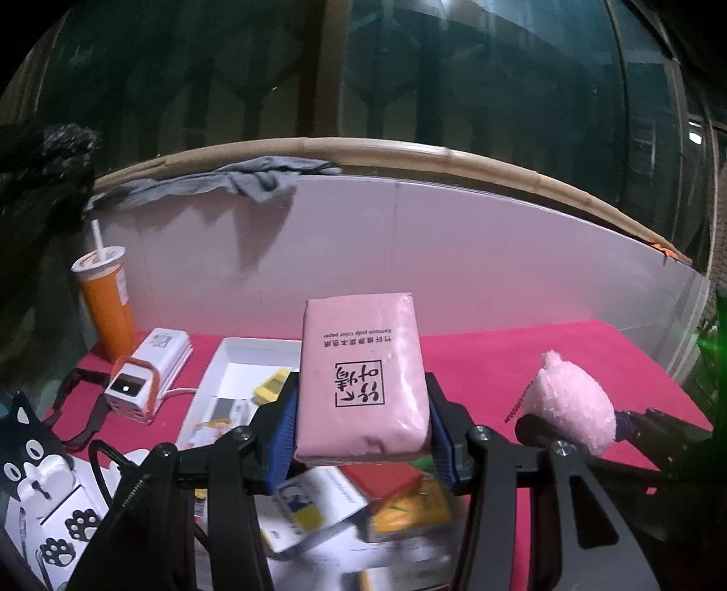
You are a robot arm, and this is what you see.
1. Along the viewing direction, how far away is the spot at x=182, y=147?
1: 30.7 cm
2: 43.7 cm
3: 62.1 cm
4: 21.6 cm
2
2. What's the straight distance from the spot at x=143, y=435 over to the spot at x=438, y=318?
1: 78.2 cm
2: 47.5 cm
2
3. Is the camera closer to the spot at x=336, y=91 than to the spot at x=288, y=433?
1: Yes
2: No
2
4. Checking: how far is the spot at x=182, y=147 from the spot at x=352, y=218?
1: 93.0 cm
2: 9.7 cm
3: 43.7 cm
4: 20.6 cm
3
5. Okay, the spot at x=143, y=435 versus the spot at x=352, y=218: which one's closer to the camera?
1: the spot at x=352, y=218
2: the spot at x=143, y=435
2
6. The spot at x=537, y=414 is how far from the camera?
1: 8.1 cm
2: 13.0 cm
2
